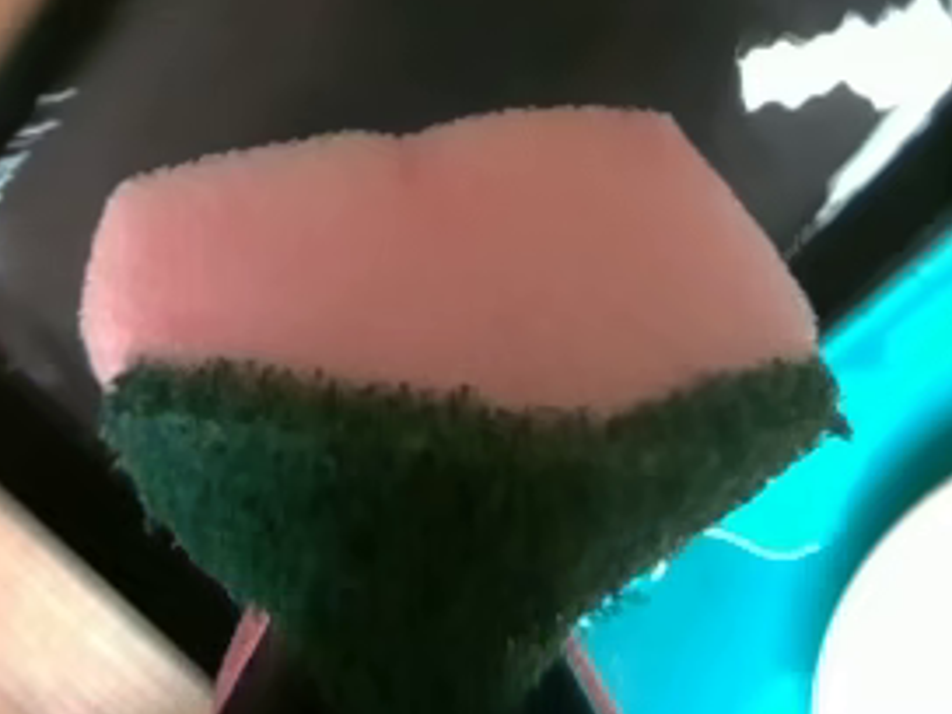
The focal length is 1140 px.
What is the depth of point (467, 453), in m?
0.067
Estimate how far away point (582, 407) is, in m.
0.070
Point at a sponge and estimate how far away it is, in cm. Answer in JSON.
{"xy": [449, 334], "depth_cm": 7.3}
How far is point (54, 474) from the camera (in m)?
0.321
